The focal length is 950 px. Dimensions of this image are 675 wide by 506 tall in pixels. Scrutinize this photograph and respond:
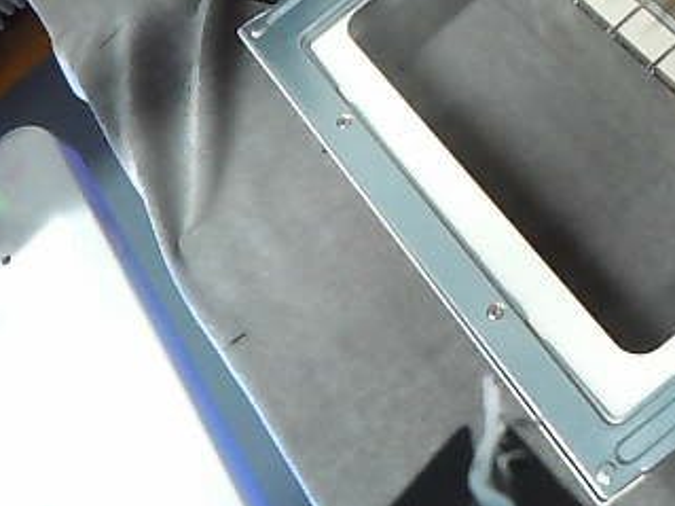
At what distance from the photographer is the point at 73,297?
519mm

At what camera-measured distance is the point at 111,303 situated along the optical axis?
19.95 inches

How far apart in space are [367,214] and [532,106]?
3.76 inches

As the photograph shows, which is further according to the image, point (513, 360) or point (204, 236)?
point (204, 236)

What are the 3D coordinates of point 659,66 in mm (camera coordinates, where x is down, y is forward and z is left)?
(-80, 391, -136)

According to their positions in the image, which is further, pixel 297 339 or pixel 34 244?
pixel 34 244

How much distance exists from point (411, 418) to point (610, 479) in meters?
0.12

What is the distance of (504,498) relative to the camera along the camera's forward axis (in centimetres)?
10.3

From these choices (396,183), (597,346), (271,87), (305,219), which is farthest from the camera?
(271,87)

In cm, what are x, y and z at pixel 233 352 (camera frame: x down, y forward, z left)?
(4.8, 47.4, 4.9)

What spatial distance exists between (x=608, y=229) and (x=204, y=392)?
206mm

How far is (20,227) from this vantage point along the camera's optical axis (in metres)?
0.55

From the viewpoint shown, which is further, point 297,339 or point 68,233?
point 68,233

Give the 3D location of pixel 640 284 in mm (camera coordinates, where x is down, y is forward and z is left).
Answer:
(13, 392, -128)

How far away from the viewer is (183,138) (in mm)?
540

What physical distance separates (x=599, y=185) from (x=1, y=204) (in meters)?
0.34

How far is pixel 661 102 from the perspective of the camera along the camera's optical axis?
0.42 m

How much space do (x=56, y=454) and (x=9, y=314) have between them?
0.09 m

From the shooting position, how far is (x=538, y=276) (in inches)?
14.53

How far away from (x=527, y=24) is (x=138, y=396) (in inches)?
10.34

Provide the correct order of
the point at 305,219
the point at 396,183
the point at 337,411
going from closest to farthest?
the point at 396,183
the point at 337,411
the point at 305,219

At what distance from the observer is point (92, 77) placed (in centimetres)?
58.7

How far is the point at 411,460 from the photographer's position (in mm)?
412
